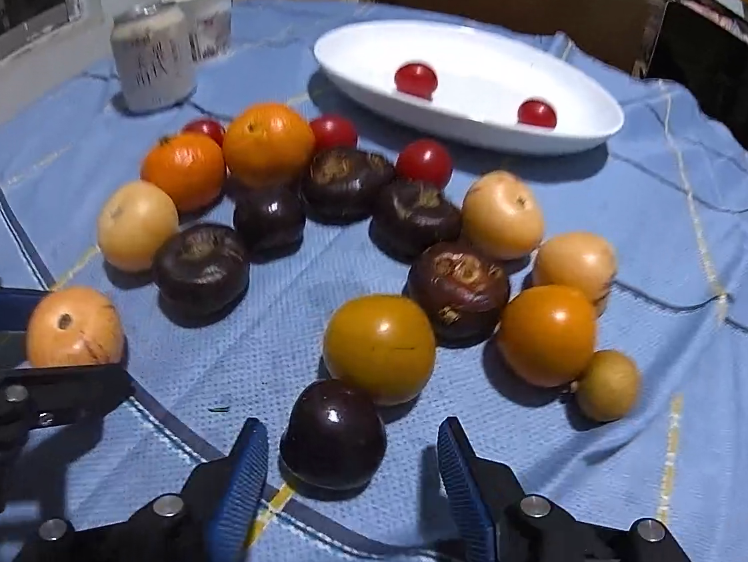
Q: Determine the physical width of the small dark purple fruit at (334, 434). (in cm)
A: roughly 2.8 cm
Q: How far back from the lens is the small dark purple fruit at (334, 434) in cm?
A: roughly 10.8 cm
